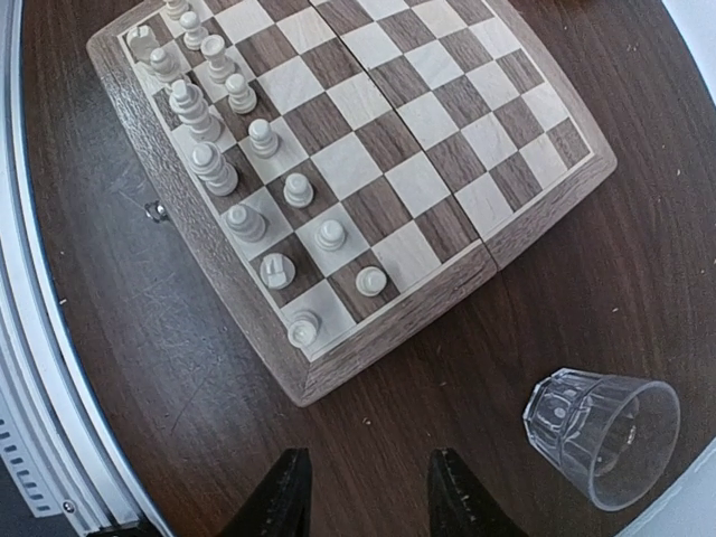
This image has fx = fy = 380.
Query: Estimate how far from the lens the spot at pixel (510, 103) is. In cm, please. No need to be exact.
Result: 23 cm.
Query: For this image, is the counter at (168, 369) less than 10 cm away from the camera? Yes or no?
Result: No.
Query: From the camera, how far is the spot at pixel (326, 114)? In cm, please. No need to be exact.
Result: 21 cm.
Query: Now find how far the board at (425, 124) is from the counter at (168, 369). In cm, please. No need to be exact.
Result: 22 cm.
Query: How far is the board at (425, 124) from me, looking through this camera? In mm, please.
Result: 215 mm.
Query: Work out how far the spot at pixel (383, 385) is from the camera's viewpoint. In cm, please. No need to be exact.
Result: 23 cm.
